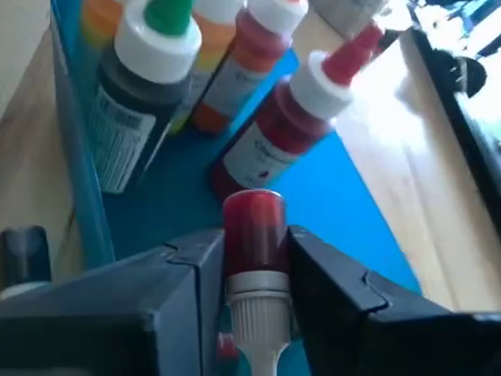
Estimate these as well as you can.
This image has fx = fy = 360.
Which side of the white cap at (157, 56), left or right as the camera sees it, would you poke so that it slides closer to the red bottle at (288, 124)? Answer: left
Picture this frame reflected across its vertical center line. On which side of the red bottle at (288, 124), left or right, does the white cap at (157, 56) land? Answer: right
